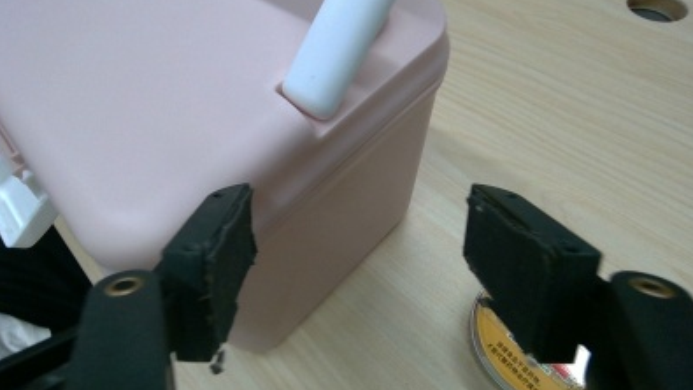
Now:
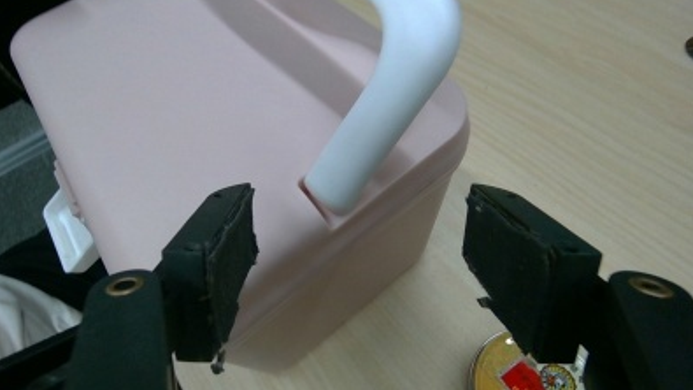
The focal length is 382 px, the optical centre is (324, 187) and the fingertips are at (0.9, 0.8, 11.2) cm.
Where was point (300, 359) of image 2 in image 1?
[289, 334]
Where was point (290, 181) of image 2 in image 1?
[266, 90]
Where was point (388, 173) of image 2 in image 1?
[370, 78]
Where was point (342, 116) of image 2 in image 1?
[313, 18]
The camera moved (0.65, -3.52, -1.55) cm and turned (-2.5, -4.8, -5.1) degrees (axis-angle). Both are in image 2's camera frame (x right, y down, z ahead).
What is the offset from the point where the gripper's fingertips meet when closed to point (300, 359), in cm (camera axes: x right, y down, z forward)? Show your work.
Same point in image 1: (289, 334)
Lens distortion: small
Without the rotation = (289, 334) rotated by (2.5, 4.8, 5.1) degrees = (309, 312)
Disparity in y = 312 - 359 = -47 px
Pixels from centre = 312 - 187 = 125 px
Depth = (focal length * move down - pixels from centre * move ahead) / disparity = (382 * (-3.52) - 125 * (-1.55)) / (-47) = (-1344.64 - (-193.75)) / (-47) = -1150.89 / (-47) = 24.5 cm
Right of the camera = (x - centre x) * depth / focal length = (300 - 324) * 24.5 / 382 = -1.5 cm
Down from the camera = (y - centre y) * depth / focal length = (359 - 187) * 24.5 / 382 = 11.0 cm
Offset = (right, down, depth) - fingertips = (-1.5, 11.0, 24.5) - (0.9, 0.8, 11.2) = (-2.4, 10.2, 13.3) cm
Between the fingers? no
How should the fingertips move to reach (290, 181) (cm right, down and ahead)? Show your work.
Same point in image 1: (266, 90)
Lens distortion: small
Without the rotation = (266, 90) rotated by (2.5, 4.8, 5.1) degrees = (307, 70)
Disparity in y = 70 - 181 = -111 px
Pixels from centre = 70 - 187 = -117 px
Depth = (focal length * move down - pixels from centre * move ahead) / disparity = (382 * (-3.52) - (-117) * (-1.55)) / (-111) = (-1344.64 - 181.35) / (-111) = -1525.99 / (-111) = 13.7 cm
Right of the camera = (x - centre x) * depth / focal length = (290 - 324) * 13.7 / 382 = -1.2 cm
Down from the camera = (y - centre y) * depth / focal length = (181 - 187) * 13.7 / 382 = -0.2 cm
Offset = (right, down, depth) - fingertips = (-1.2, -0.2, 13.7) - (0.9, 0.8, 11.2) = (-2.1, -1.0, 2.5) cm
Between the fingers? no
